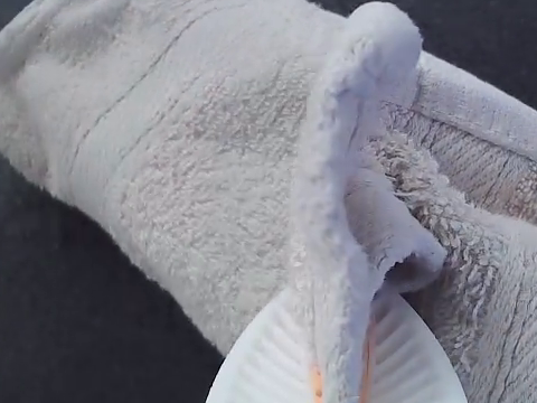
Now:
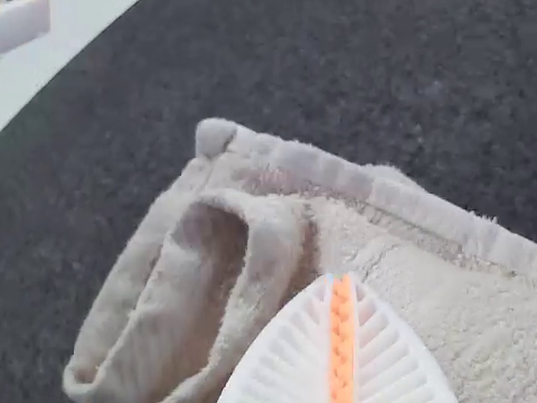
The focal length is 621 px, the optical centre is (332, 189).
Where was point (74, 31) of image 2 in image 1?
out of view
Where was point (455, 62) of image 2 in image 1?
out of view
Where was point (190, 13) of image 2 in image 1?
out of view
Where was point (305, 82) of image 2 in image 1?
out of view
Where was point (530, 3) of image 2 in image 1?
out of view
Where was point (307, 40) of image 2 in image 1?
out of view
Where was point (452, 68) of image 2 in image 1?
out of view
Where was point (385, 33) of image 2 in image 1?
out of view
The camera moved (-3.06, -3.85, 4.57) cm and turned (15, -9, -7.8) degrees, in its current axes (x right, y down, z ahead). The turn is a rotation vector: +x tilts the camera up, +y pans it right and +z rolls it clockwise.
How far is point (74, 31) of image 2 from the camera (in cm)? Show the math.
Same point in image 1: out of view, so can't triangulate
Depth by eye ≈ 45.2 cm
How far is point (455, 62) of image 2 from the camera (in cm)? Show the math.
Same point in image 1: out of view, so can't triangulate
Depth by eye ≈ 24.1 cm
